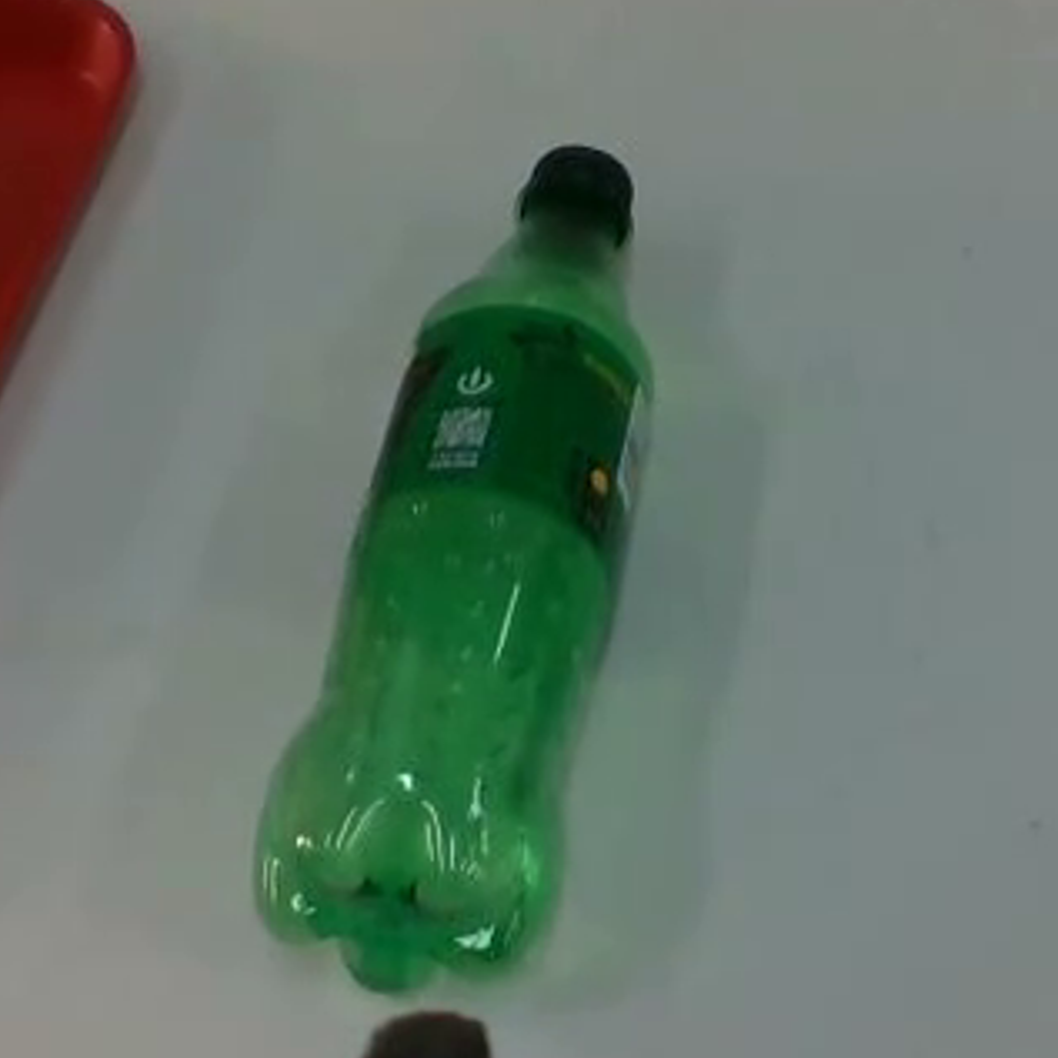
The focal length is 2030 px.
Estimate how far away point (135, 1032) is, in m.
0.43
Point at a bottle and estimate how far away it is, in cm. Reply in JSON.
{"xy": [408, 839], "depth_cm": 40.9}
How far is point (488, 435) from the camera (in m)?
0.46
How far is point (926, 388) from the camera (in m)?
0.55
